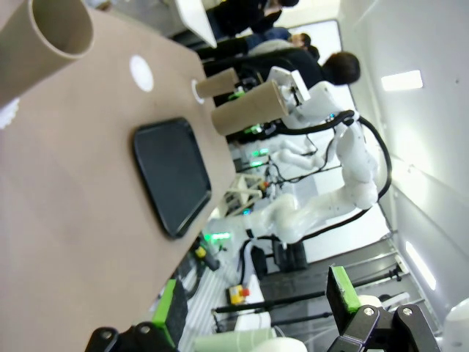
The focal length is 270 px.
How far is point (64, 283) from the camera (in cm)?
27.6
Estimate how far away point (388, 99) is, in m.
3.199
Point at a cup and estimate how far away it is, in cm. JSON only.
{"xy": [262, 105], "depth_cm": 54.5}
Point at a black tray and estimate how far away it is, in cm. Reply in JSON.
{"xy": [170, 163], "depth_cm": 64.8}
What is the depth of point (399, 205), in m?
3.758
